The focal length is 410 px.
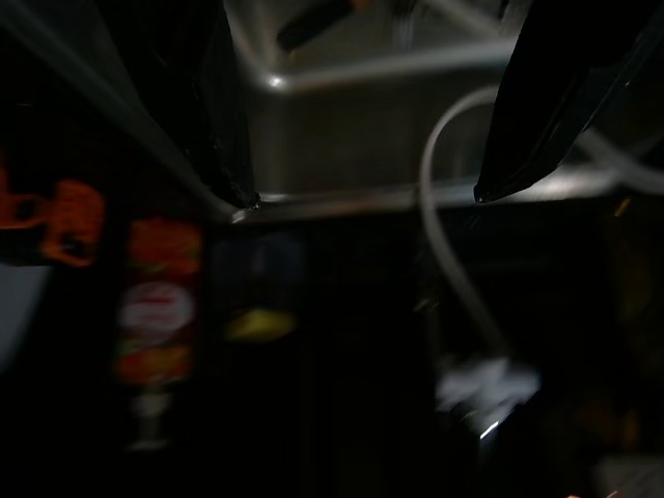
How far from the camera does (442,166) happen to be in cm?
52.4

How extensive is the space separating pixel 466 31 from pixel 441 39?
30mm

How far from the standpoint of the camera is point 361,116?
1.803 ft

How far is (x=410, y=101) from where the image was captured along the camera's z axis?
0.541 meters

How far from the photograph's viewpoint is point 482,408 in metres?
0.359

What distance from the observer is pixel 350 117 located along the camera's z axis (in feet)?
1.810

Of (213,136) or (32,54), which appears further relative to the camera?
(32,54)

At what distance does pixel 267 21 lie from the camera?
0.499 meters

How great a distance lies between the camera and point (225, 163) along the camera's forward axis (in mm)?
86

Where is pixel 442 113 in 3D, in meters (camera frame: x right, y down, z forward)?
(0.143, -0.183, 0.528)

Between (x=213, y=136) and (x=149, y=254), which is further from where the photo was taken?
(x=149, y=254)

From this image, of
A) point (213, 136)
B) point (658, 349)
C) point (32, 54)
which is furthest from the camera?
point (658, 349)

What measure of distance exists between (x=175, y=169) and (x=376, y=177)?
0.246 m

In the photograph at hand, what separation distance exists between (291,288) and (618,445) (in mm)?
469

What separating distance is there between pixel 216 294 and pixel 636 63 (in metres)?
0.548

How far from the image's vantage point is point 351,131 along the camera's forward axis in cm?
54.8

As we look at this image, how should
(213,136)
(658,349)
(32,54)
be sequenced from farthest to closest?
(658,349)
(32,54)
(213,136)

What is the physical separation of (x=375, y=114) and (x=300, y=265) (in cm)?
22.9

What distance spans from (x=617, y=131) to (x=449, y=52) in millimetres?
218

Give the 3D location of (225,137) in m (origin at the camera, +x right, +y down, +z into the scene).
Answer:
(-0.021, -0.024, 0.084)

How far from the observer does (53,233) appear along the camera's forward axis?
1.258ft

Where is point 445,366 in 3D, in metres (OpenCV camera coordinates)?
(0.104, 0.101, 0.374)
